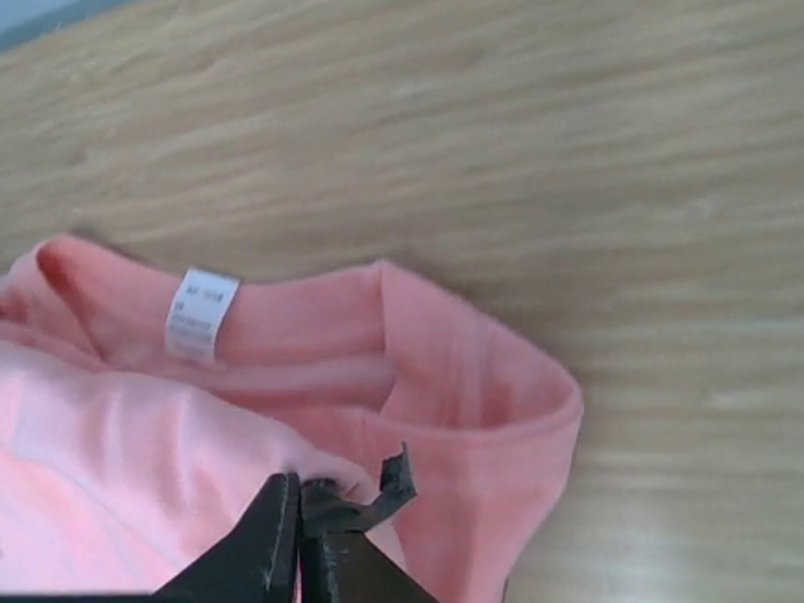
[request] how long the small white tag is (mm)? A rough figure will do.
[reply] 32 mm.
[request] Of the pink cloth and the small white tag, which is a longer way from the camera?
[reply] The small white tag.
